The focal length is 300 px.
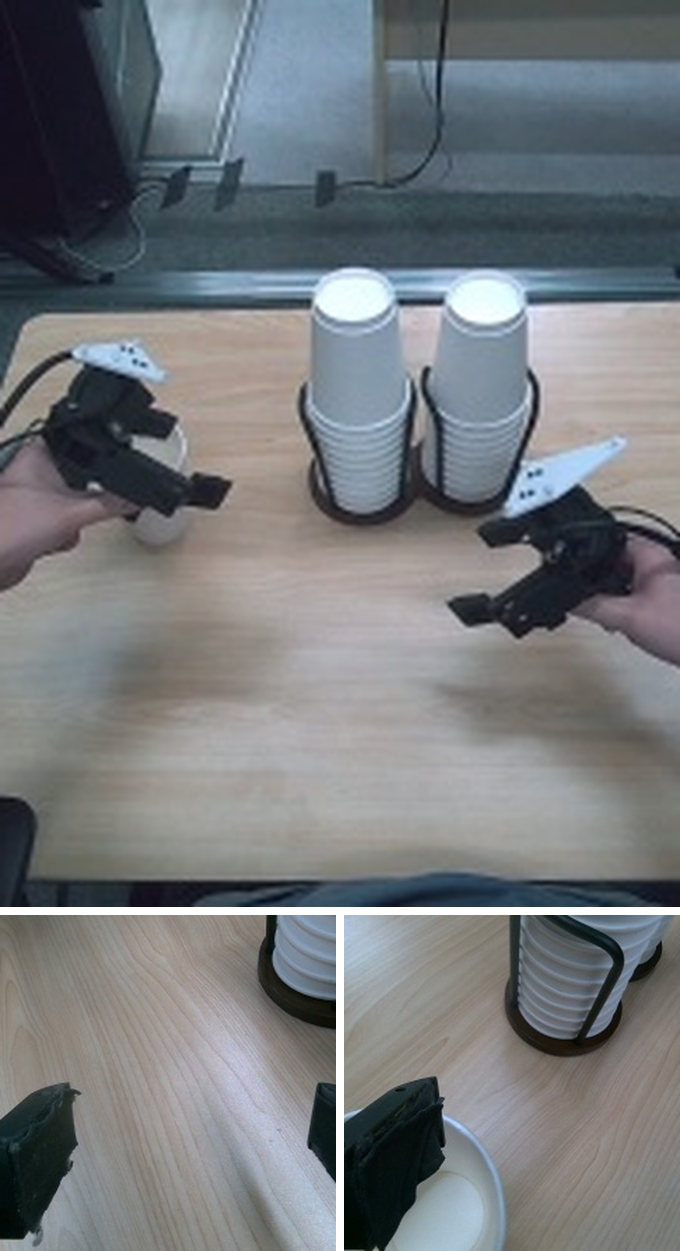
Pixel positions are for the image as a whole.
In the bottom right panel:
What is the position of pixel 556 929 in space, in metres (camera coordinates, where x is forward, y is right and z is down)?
(0.161, 0.024, -0.082)

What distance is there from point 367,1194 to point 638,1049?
251mm

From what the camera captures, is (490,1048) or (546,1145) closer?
(546,1145)

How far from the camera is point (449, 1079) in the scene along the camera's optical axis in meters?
0.253

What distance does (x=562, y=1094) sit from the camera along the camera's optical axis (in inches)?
9.74

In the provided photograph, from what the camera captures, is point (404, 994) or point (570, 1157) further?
point (404, 994)

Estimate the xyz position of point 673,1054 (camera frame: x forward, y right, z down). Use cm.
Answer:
(26.3, 15.0, -2.7)

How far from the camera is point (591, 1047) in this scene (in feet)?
0.826

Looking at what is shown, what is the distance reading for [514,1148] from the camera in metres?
0.231

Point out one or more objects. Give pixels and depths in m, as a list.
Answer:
- single white cup (467, 1209): 0.215 m

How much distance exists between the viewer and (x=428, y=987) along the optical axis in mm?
287

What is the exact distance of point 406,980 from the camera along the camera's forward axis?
0.949ft

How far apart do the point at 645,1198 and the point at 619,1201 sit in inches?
0.83

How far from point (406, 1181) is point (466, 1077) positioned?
178 millimetres

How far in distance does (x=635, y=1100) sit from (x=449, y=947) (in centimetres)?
22.7

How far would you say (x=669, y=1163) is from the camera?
0.225m

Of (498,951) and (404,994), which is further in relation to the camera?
(498,951)

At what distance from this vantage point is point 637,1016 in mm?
278
